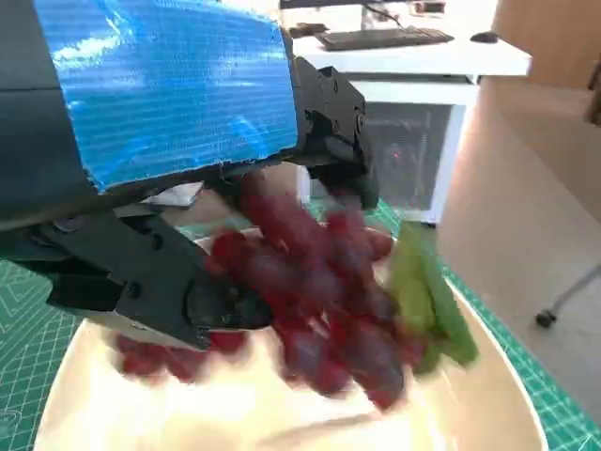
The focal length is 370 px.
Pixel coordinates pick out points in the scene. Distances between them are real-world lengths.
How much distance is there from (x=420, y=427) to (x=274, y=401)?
0.090m

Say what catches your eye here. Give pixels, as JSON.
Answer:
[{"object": "grapes", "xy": [319, 292]}]

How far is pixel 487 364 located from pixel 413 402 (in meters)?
0.053

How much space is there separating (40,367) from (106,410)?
0.327 ft

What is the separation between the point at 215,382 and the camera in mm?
247

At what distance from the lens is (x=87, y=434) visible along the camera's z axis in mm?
185

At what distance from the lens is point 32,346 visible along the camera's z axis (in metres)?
0.279

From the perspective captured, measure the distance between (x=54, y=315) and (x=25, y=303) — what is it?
0.120 ft

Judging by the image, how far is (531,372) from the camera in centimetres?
24.7

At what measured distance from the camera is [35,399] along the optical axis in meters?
0.241

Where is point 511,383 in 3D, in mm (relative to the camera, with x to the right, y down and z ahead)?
(115, 85, 198)

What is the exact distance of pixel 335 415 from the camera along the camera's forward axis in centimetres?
22.7

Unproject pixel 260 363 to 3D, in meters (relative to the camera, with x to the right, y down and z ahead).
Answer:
(-0.027, 0.096, 0.260)

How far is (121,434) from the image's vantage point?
20.3 cm

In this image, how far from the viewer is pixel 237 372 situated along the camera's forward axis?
0.254 meters
